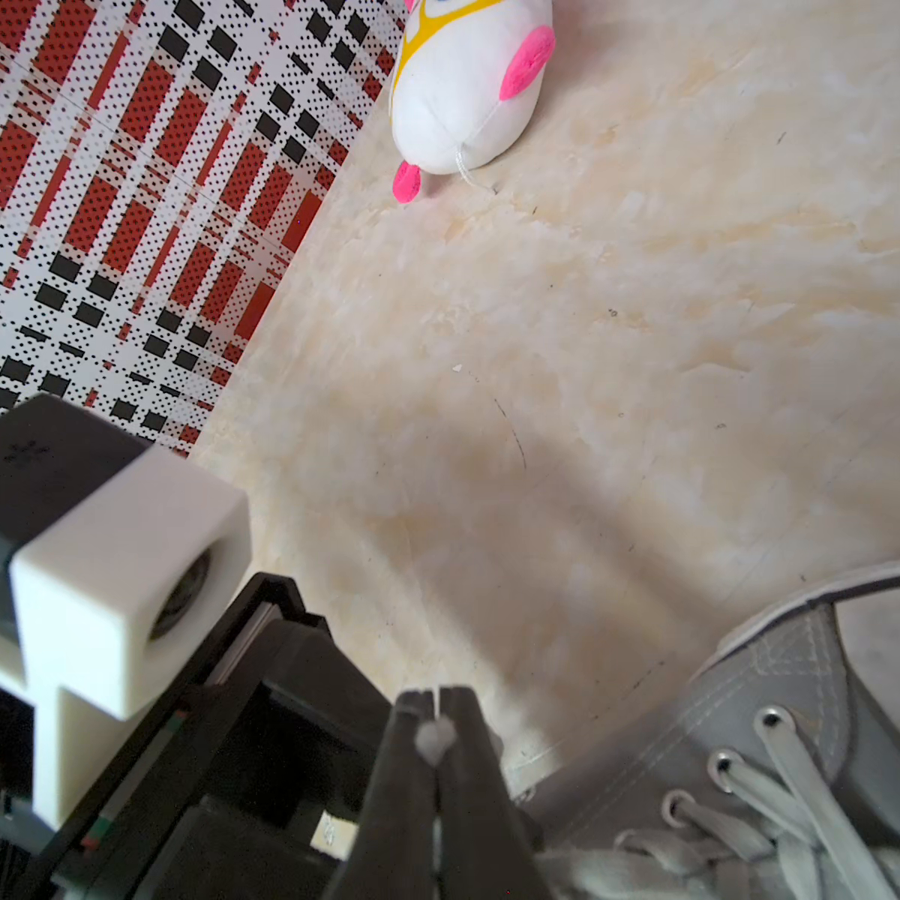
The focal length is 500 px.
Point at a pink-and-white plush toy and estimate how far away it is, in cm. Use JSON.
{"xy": [466, 85], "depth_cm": 29.9}
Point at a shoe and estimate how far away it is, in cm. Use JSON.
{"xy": [874, 702], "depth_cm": 11.8}
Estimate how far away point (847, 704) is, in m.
0.12
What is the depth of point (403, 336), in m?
0.36
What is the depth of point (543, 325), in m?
0.28
